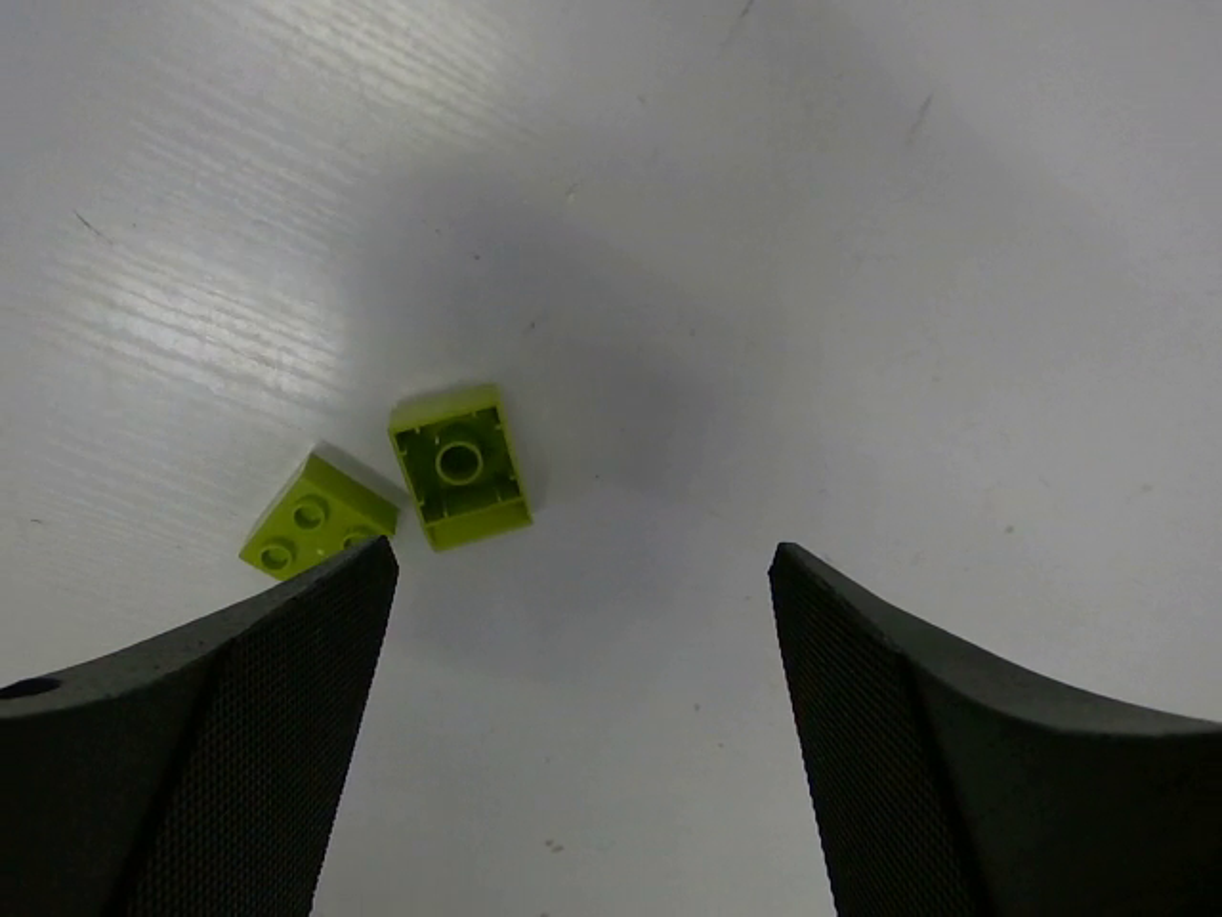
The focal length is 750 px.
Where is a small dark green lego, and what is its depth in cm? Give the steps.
Pixel: (451, 440)
Endpoints: (408, 480), (512, 452)
Size in the image = sqrt((512 - 408)^2 + (480 - 452)^2) = 108 px
Physical size ≈ 3.1 cm
Depth = focal length * physical size / size in the image = 750 * 3.1 / 108 = 21.5 cm
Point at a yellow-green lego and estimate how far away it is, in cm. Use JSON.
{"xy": [325, 511], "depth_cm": 21.0}
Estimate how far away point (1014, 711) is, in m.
0.069
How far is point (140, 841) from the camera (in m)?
0.072
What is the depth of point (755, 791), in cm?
31.4
